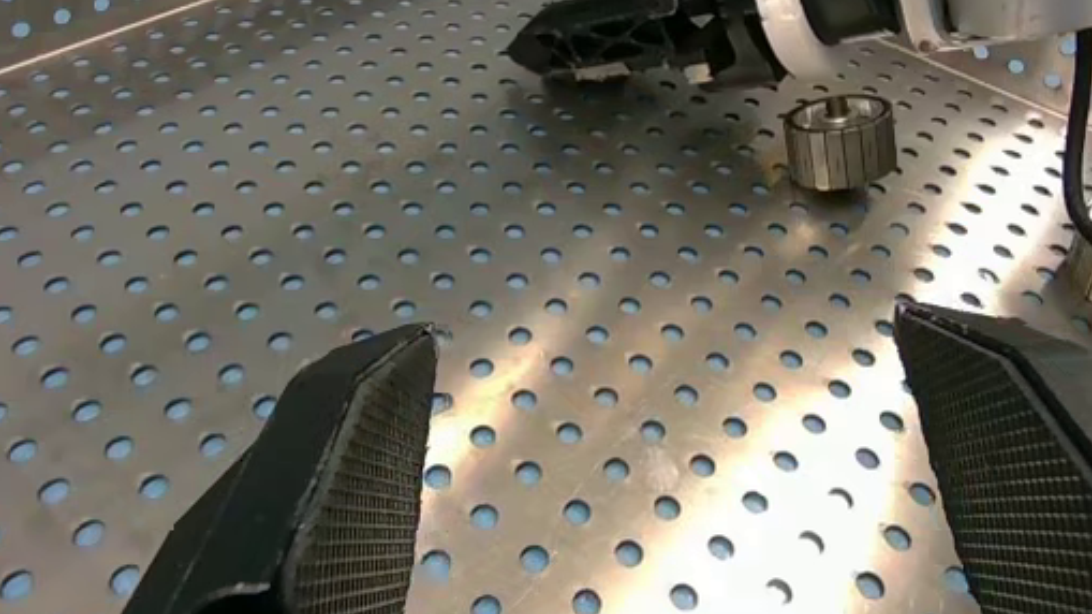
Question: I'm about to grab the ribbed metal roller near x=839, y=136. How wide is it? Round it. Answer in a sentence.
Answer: The ribbed metal roller near x=839, y=136 is approximately 3 cm in width.

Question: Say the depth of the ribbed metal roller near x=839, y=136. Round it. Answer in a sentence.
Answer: Looking through the camera, the ribbed metal roller near x=839, y=136 is about 27 cm away.

